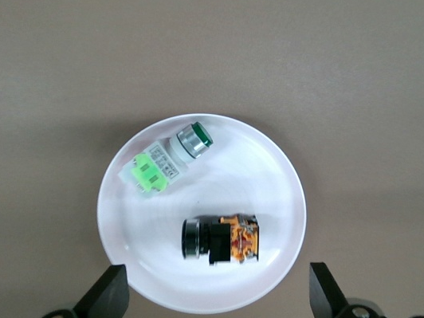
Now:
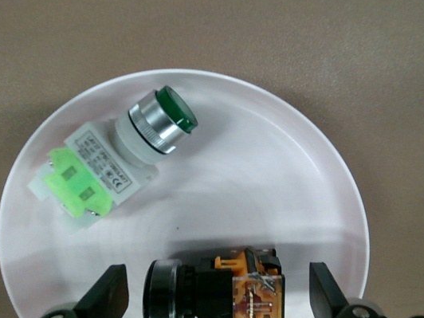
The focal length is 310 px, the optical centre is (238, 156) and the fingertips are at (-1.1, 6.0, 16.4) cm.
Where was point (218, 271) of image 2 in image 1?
[222, 224]
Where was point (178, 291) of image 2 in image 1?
[200, 235]
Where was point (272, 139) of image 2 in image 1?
[254, 151]
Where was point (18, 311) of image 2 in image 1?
[107, 248]
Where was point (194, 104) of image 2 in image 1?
[211, 131]
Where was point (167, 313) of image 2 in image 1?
[195, 246]
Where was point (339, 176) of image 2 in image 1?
[290, 173]
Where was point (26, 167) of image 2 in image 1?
[116, 164]
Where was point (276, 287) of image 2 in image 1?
[254, 232]
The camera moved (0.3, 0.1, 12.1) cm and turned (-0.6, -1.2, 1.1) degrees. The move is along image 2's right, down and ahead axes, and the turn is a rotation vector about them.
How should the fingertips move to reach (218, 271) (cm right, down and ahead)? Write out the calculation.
Same point in image 1: (222, 224)
Lens distortion: small
Without the rotation = (222, 224) rotated by (0.6, 1.2, -1.1) degrees = (230, 221)
Disparity in y = 221 - 271 = -50 px
Pixels from centre = 221 - 156 = 65 px
Depth = (focal length * move down - pixels from centre * move ahead) / disparity = (310 * 0.1 - 65 * 12.1) / (-50) = (31 - 786.5) / (-50) = -755.5 / (-50) = 15.1 cm
Right of the camera = (x - centre x) * depth / focal length = (218 - 238) * 15.1 / 310 = -1.0 cm
Down from the camera = (y - centre y) * depth / focal length = (271 - 156) * 15.1 / 310 = 5.6 cm
Offset = (right, down, depth) - fingertips = (-1.0, 5.6, 15.1) - (-1.1, 6.0, 16.4) = (0.1, -0.4, -1.3) cm
Would closing now pinch that exact spot? yes
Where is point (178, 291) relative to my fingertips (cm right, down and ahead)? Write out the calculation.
Same point in image 1: (200, 235)
Lens distortion: small
Without the rotation = (200, 235) rotated by (0.6, 1.2, -1.1) degrees = (208, 232)
Disparity in y = 232 - 291 = -59 px
Pixels from centre = 232 - 156 = 76 px
Depth = (focal length * move down - pixels from centre * move ahead) / disparity = (310 * 0.1 - 76 * 12.1) / (-59) = (31 - 919.6) / (-59) = -888.6 / (-59) = 15.1 cm
Right of the camera = (x - centre x) * depth / focal length = (178 - 238) * 15.1 / 310 = -2.9 cm
Down from the camera = (y - centre y) * depth / focal length = (291 - 156) * 15.1 / 310 = 6.6 cm
Offset = (right, down, depth) - fingertips = (-2.9, 6.6, 15.1) - (-1.1, 6.0, 16.4) = (-1.8, 0.6, -1.3) cm
Would closing now pinch that exact spot? yes
